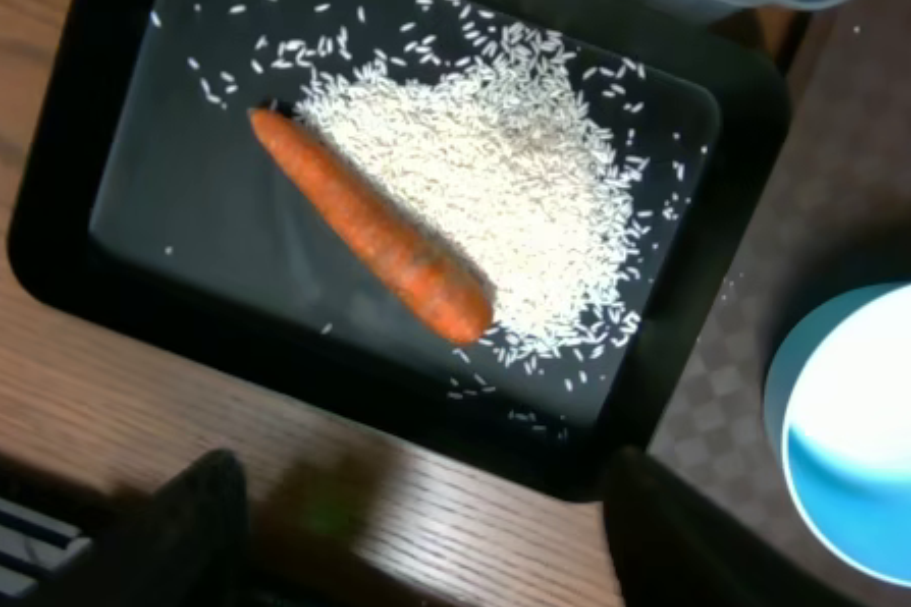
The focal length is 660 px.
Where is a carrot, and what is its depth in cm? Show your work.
Location: (420, 271)
Endpoints: (253, 127), (484, 331)
Span in pixels = sqrt((484 - 253)**2 + (331 - 127)**2) = 308 px
Actual span ~ 12.8 cm
Depth = focal length * actual span / span in pixels = 660 * 12.8 / 308 = 27.4 cm
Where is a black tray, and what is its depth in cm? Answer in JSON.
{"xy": [121, 271], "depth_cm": 30.3}
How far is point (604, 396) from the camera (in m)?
0.294
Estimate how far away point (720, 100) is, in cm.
27.2
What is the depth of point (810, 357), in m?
0.248
